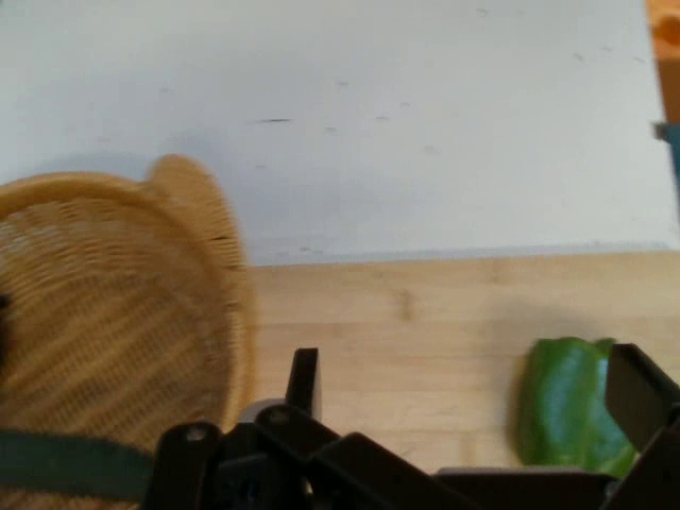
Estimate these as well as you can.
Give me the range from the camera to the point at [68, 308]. 0.470 m
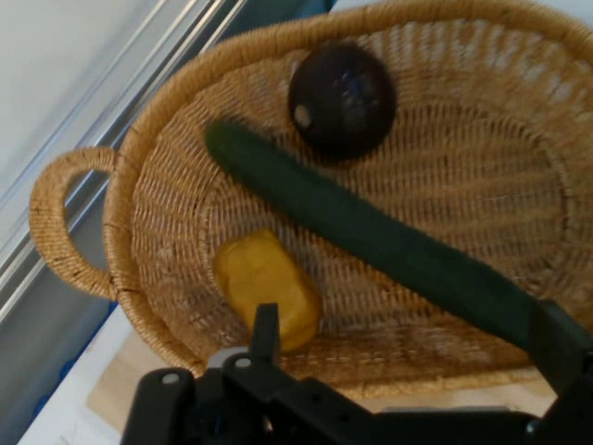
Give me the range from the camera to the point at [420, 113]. 0.434 m
